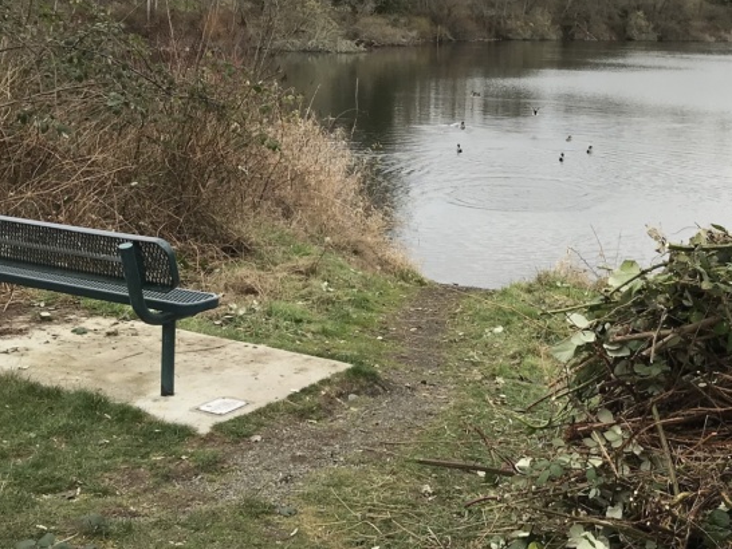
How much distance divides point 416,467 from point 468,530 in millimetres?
942

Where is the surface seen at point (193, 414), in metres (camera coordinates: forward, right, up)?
(4.92, -0.84, -0.69)

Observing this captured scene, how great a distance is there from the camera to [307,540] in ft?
12.5

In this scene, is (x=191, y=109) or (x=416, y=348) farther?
(x=191, y=109)

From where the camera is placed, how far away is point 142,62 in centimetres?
890

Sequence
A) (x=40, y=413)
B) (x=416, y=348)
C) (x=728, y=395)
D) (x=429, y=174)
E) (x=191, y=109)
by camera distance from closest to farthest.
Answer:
(x=728, y=395)
(x=40, y=413)
(x=416, y=348)
(x=191, y=109)
(x=429, y=174)

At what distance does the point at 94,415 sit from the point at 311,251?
4772mm

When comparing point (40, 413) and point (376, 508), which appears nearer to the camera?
point (376, 508)

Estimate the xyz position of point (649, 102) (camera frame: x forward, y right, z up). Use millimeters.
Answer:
(34399, 10445, 6356)

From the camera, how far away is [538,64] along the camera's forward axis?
171 feet

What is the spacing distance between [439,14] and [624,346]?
67.0 metres

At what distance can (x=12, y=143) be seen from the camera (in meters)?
8.07

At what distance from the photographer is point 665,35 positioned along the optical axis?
7596 centimetres

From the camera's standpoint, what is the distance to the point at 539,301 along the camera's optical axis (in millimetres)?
9412

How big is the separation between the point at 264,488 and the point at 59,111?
5.22 m

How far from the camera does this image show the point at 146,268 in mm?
5051

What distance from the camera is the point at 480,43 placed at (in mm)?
68568

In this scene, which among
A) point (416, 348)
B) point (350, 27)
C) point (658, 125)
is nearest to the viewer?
point (416, 348)

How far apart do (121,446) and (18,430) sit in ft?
1.65

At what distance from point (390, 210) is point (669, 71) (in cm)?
3543

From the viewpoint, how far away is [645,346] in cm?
268

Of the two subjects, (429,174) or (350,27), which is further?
(350,27)

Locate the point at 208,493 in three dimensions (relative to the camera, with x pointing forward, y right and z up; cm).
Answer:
(423, -65, -92)
